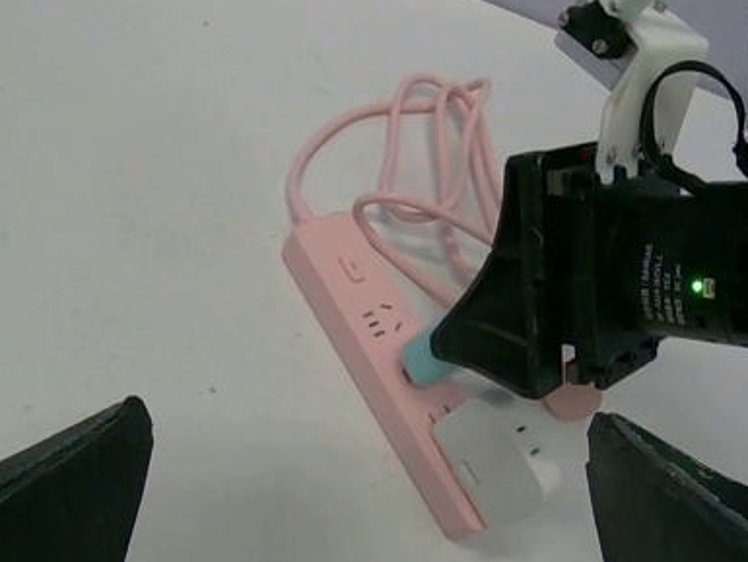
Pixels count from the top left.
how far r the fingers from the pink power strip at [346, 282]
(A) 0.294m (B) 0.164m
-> A
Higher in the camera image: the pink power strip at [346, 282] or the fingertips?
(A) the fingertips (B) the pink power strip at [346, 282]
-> B
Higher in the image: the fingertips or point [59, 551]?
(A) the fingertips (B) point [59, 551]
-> A
